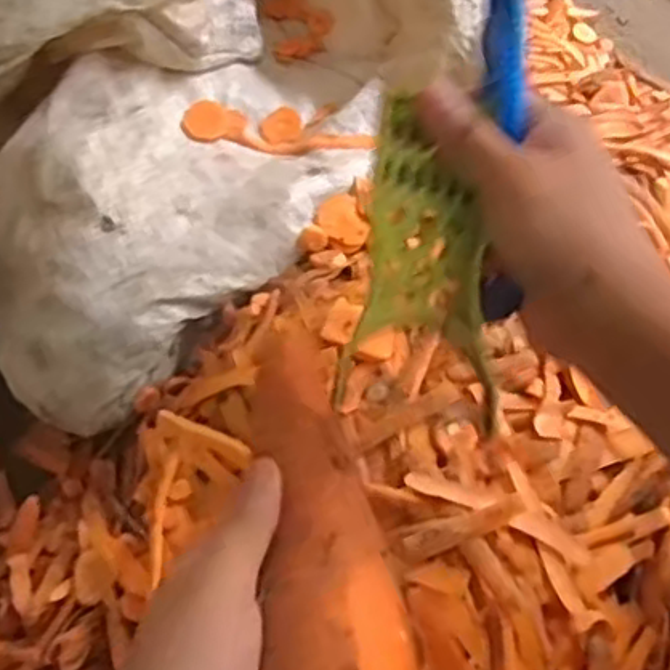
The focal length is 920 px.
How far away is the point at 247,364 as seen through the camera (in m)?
0.690

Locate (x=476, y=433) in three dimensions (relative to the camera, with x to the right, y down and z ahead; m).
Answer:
(0.091, 0.061, 0.607)

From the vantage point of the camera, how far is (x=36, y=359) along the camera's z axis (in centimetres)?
70.7

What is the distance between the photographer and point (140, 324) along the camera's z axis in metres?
0.680

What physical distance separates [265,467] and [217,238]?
41.7cm

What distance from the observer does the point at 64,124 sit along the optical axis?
2.351 feet

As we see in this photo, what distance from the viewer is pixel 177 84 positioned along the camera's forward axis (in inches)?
31.17

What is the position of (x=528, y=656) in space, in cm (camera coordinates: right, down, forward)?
(10.9, 17.8, 54.9)

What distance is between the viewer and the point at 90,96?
73.1 centimetres

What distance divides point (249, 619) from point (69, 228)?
46.8 cm

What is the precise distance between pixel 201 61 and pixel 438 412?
39.1 centimetres

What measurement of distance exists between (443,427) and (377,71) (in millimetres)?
367

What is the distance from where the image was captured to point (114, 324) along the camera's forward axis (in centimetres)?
67.6

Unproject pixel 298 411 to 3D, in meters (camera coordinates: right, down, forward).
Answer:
(-0.013, 0.026, 0.335)

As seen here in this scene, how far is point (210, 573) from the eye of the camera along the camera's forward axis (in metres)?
0.292

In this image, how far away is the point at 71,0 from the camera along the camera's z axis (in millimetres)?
651
